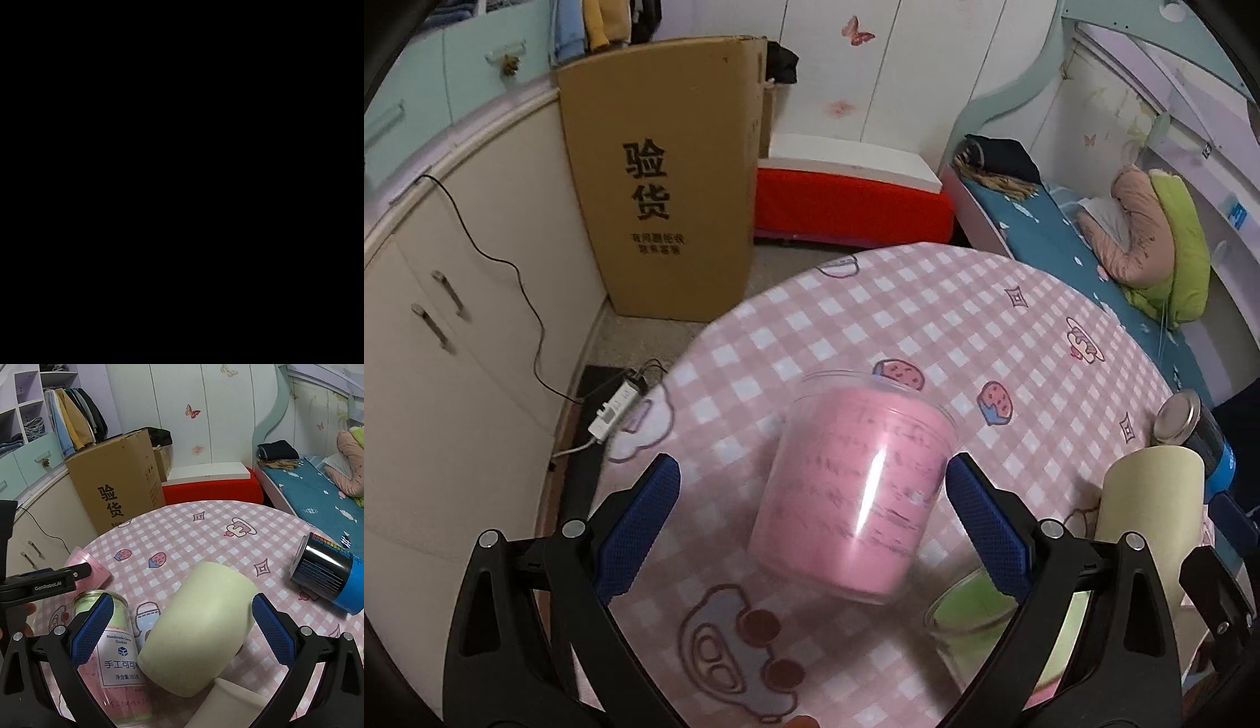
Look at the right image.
[request] Please give distance of the surface at (963, 371) from the pink cup at (857, 487).
[reply] 13.4 cm
[request] checking depth order, the round pink checked table at (924, 314) or the cardboard box at (667, 174) nearer the camera?
[reply] The round pink checked table
[request] camera to the pink cup at (857, 487) distance pls
[reply] 9.5 cm
[request] Is the surface at (900, 140) in front of the surface at (720, 217), as seen from the camera? Yes or no?
[reply] No
[request] Any idea how far the round pink checked table at (924, 314) is from the cardboard box at (667, 174)?
[reply] 70.6 cm
